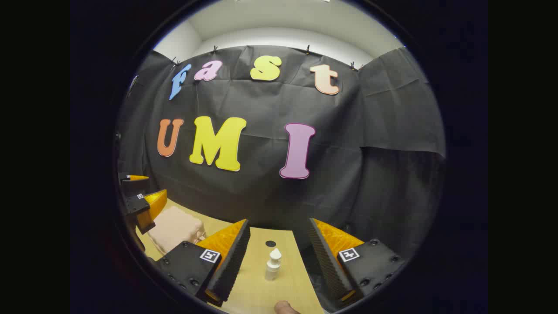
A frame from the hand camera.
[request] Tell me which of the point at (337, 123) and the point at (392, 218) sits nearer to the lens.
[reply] The point at (392, 218), it seems.
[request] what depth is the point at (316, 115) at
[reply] It's about 28.8 inches away.
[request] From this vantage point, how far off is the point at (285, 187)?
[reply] Estimated at 31.4 inches.
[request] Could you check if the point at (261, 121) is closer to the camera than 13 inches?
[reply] no
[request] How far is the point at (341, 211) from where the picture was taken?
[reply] 33.2 inches from the camera.
